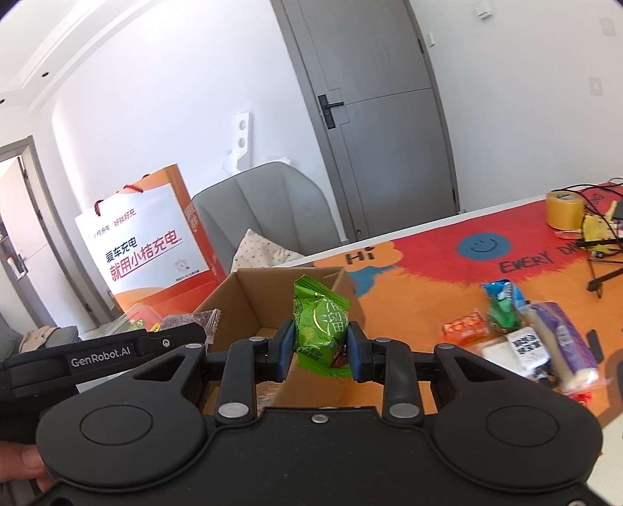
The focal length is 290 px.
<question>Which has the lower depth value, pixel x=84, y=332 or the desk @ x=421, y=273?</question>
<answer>The desk @ x=421, y=273.</answer>
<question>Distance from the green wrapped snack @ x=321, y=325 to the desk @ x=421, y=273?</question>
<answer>They're about 0.32 m apart.</answer>
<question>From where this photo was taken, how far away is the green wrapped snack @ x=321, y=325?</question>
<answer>Looks like 0.13 m.</answer>
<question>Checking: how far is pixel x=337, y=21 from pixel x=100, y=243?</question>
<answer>Straight line: 1.86 m.</answer>
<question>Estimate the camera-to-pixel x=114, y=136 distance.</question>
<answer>About 1.69 m.</answer>
